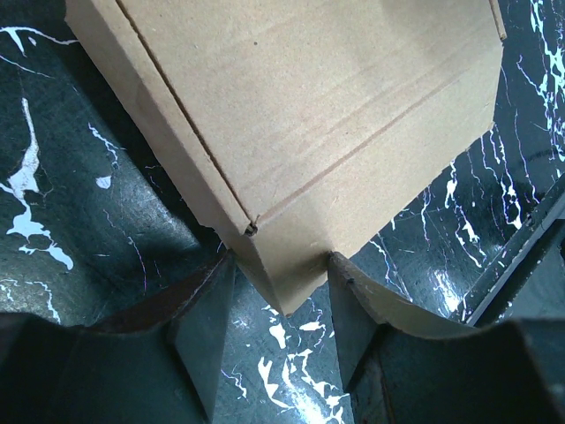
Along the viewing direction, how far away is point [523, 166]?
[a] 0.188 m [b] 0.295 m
[b]
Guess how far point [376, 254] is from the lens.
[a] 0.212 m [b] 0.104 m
[a]
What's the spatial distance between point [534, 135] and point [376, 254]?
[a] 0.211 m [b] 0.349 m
[a]
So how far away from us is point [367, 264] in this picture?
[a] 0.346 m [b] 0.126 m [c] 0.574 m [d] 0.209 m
[d]
